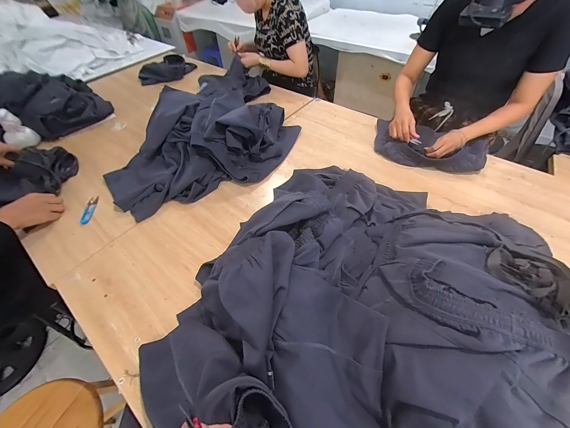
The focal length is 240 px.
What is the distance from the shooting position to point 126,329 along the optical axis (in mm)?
549

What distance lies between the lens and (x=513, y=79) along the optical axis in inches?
30.96

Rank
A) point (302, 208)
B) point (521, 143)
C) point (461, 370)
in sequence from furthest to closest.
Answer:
point (521, 143) → point (302, 208) → point (461, 370)

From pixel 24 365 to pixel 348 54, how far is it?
258.2 cm

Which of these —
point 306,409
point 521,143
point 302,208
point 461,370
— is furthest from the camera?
point 521,143

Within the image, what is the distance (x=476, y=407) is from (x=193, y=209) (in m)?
0.74

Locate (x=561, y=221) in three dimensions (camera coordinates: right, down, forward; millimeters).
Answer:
(749, 22, 660)

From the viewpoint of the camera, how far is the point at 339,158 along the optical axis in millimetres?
879

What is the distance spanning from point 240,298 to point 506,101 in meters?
1.06

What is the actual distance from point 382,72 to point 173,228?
1.81m

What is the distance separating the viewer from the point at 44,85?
100.6cm

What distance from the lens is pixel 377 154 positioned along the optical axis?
0.88 meters

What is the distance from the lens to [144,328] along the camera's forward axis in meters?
0.54

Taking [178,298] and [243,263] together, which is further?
[178,298]

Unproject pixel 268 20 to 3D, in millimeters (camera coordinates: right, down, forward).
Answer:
(-76, -900, 1130)

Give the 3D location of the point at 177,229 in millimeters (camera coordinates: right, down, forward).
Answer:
(-317, 44, 714)

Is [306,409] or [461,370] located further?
[306,409]

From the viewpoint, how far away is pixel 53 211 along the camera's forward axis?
0.73m

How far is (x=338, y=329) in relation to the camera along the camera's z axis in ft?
1.40

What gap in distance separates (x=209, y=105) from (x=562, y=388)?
1.00m

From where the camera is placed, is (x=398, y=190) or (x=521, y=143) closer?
(x=398, y=190)

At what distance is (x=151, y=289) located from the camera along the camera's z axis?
1.981 feet

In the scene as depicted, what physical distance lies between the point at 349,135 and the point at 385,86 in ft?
3.88
